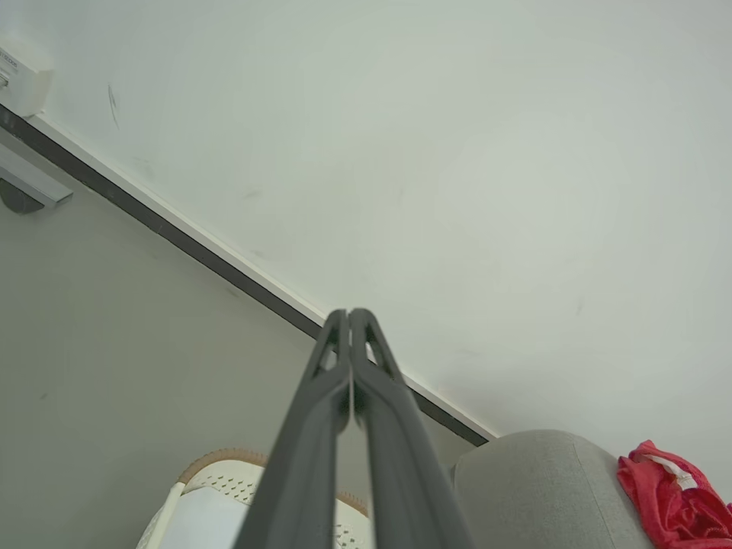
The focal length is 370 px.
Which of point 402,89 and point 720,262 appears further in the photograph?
point 720,262

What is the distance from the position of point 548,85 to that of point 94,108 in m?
0.727

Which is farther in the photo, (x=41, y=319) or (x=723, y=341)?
(x=723, y=341)

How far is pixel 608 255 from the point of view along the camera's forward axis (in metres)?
0.692

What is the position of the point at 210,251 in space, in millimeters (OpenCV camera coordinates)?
(-309, -47, 722)

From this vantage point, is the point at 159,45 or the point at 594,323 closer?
the point at 159,45

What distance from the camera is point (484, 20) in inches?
20.57

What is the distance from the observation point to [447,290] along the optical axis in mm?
755

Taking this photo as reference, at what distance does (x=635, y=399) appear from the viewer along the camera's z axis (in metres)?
0.875

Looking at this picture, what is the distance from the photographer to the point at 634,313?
752 mm

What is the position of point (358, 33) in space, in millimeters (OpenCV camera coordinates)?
(-10, -342, 536)

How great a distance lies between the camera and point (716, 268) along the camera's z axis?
2.261 ft

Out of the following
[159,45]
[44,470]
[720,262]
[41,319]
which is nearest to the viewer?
[44,470]

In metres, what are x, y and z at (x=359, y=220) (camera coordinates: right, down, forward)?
(-0.012, -0.098, 0.685)

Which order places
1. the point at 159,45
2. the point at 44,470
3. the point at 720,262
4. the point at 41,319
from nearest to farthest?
the point at 44,470
the point at 41,319
the point at 159,45
the point at 720,262

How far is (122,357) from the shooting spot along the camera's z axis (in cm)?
52.1

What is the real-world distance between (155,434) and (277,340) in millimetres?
310

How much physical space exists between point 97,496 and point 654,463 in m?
0.766

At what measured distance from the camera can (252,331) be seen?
0.732 m

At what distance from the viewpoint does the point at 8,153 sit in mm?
513

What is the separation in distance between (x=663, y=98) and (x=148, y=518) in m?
0.905

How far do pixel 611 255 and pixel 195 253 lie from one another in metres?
0.791

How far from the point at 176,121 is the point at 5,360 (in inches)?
17.02
